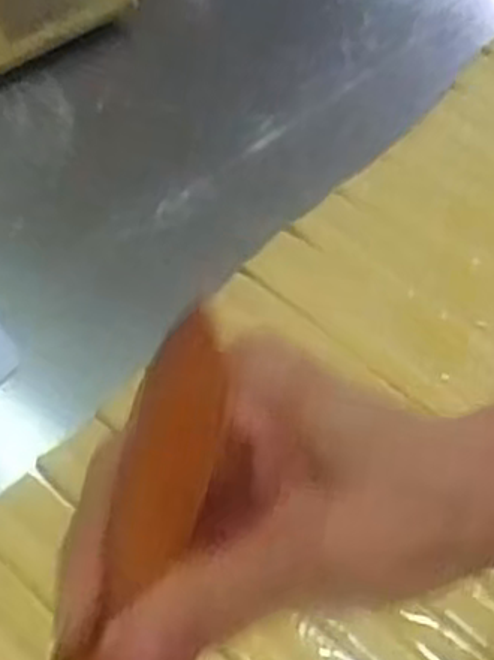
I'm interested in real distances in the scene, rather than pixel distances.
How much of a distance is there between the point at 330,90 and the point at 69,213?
210 millimetres

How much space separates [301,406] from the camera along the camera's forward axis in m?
0.260

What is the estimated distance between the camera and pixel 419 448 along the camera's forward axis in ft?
0.864

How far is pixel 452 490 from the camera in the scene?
0.265 metres

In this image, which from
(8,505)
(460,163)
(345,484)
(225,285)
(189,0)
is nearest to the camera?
(345,484)

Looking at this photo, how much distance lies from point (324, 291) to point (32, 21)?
28.3 centimetres

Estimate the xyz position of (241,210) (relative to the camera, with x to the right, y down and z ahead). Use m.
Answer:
(-0.004, -0.078, 0.717)

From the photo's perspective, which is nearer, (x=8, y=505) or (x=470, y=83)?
(x=8, y=505)

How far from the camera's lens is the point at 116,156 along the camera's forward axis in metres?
0.721

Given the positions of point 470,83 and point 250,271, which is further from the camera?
point 470,83

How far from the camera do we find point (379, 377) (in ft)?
2.085

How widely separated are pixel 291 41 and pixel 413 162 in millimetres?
152

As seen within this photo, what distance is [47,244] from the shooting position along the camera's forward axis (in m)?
0.675

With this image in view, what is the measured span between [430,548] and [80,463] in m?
0.339

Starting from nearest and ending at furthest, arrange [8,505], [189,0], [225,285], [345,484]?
1. [345,484]
2. [8,505]
3. [225,285]
4. [189,0]

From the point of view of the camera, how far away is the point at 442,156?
28.82 inches

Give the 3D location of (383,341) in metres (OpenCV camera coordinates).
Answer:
(0.081, 0.007, 0.645)

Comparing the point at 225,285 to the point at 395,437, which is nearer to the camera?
the point at 395,437

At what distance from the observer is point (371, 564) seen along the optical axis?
256 millimetres

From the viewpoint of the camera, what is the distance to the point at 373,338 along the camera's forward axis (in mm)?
646

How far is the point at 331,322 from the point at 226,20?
281mm

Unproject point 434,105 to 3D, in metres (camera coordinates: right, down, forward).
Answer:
(0.133, -0.158, 0.781)

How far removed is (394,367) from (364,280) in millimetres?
60
